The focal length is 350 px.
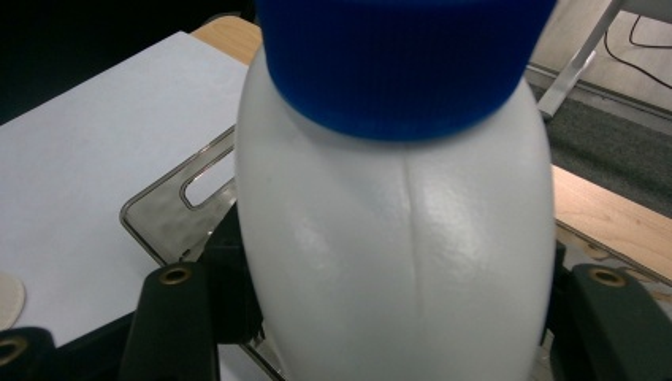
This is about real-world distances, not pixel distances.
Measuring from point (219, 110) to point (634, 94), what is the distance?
5.179 ft

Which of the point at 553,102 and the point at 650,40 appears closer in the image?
the point at 553,102

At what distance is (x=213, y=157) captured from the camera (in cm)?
22.8

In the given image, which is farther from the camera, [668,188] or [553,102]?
[553,102]

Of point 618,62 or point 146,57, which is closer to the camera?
point 146,57

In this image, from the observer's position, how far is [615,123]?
1.202 metres

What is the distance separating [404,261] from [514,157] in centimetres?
3.1

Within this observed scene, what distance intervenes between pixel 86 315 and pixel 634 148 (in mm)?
1490

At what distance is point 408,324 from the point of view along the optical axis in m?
0.058

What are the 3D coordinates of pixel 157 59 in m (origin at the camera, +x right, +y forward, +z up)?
(-0.210, 0.405, 0.154)

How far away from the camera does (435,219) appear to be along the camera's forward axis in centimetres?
6.2

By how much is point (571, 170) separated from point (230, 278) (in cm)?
128.2

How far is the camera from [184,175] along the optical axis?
217 mm

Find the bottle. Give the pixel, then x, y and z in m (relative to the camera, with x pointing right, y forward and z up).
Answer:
(397, 245), at (0.011, 0.060, -0.010)

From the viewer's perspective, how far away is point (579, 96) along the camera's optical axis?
50.56 inches

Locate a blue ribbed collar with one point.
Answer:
(404, 54)

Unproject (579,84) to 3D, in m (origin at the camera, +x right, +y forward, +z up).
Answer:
(0.942, 1.320, 0.405)

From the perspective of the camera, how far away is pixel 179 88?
1.231 feet

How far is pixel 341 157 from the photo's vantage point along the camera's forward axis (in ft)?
0.221
